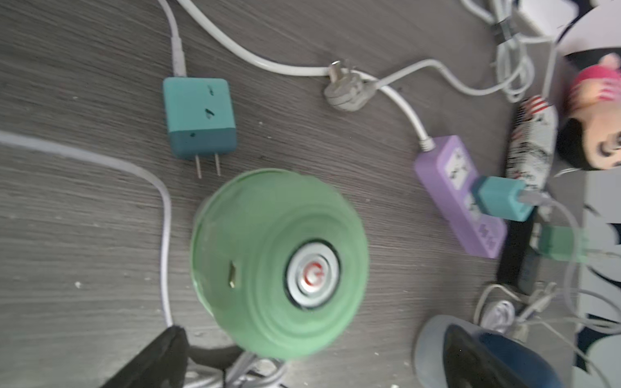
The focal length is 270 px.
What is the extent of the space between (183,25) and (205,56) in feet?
0.075

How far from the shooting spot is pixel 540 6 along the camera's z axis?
474 millimetres

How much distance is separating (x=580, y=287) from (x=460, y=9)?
58.8cm

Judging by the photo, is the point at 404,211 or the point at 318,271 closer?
the point at 318,271

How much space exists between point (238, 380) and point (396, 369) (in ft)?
0.602

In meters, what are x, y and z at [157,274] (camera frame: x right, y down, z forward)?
(-0.104, 0.052, 0.188)

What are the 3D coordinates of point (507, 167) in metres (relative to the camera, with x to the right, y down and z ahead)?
(0.296, -0.037, 0.415)

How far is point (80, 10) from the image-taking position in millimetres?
163

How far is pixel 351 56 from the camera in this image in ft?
0.875

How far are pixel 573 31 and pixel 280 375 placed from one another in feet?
2.406

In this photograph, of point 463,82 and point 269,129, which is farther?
point 463,82

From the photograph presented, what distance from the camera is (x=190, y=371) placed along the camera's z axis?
0.197 metres

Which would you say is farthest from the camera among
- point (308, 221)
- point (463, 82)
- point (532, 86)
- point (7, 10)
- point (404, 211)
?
point (532, 86)

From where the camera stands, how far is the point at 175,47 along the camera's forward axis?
7.03 inches

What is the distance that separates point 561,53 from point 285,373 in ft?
2.513

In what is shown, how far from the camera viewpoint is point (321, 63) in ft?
0.818

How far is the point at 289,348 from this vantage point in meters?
0.114

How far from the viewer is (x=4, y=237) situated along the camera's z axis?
0.150 metres

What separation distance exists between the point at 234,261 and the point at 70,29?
17.2cm

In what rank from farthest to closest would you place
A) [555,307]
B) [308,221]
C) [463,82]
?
[555,307] → [463,82] → [308,221]

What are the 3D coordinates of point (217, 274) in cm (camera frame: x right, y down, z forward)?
(-3.7, 3.0, 10.9)

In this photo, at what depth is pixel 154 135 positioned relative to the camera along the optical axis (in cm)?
18.5

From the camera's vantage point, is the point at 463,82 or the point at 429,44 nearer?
the point at 429,44
